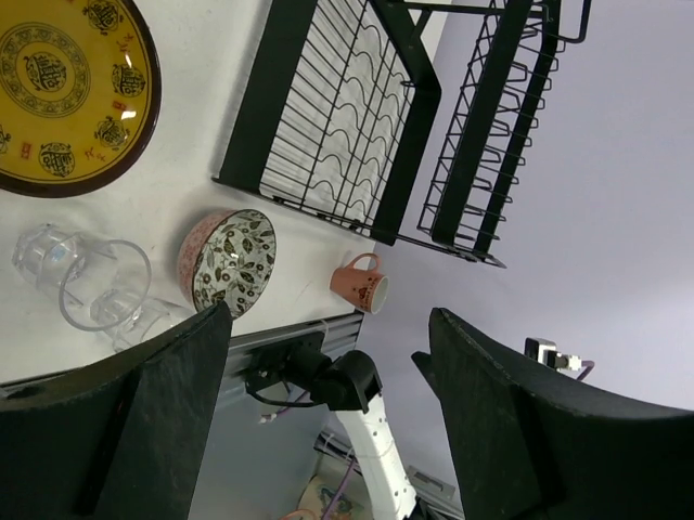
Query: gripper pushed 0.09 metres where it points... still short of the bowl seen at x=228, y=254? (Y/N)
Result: Y
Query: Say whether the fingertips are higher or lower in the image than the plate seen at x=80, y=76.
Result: The fingertips are lower in the image.
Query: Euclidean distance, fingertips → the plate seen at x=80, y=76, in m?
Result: It's 0.263 metres.
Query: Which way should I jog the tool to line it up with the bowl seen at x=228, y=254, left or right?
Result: That's left.
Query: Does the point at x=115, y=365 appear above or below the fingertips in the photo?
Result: The point at x=115, y=365 appears below the fingertips in the photo.
